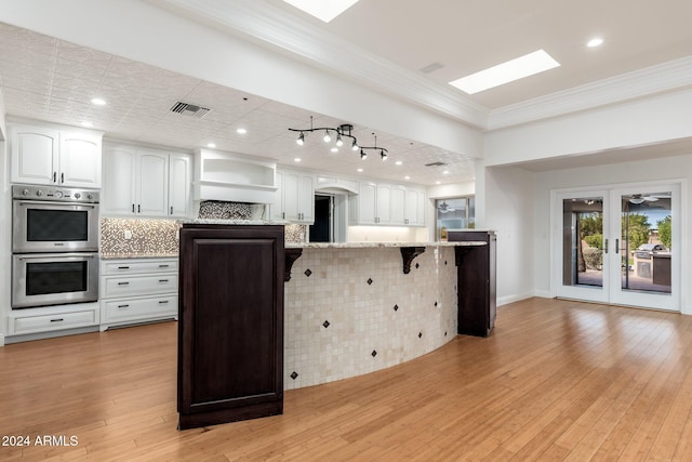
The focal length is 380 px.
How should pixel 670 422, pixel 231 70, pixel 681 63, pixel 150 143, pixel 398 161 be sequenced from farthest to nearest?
pixel 398 161 → pixel 150 143 → pixel 681 63 → pixel 231 70 → pixel 670 422

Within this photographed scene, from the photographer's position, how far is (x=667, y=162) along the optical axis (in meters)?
6.35

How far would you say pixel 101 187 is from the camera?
15.9 ft

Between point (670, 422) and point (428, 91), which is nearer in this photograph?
point (670, 422)

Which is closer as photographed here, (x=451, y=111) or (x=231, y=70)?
(x=231, y=70)

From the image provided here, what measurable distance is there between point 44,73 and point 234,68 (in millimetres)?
1493

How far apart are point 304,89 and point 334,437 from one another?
3078mm

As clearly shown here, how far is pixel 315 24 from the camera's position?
11.4 feet

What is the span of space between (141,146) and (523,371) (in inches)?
216

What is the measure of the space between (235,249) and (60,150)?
3589 mm

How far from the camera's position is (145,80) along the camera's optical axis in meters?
3.15

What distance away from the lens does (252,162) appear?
20.3 feet

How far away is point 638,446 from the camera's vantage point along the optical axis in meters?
2.23

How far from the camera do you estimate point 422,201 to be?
9203mm

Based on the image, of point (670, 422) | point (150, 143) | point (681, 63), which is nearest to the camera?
point (670, 422)

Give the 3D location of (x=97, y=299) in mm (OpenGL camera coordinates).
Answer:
(-3183, -874, -4812)

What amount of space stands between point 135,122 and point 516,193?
631cm

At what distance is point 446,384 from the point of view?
10.1ft

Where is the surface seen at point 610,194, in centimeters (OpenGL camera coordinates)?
(490, 68, -695)

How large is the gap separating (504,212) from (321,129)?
401cm

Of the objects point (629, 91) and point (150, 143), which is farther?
point (150, 143)

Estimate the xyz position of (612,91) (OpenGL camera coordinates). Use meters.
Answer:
(3.27, 1.71, -4.61)

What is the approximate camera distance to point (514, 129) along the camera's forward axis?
18.8 feet
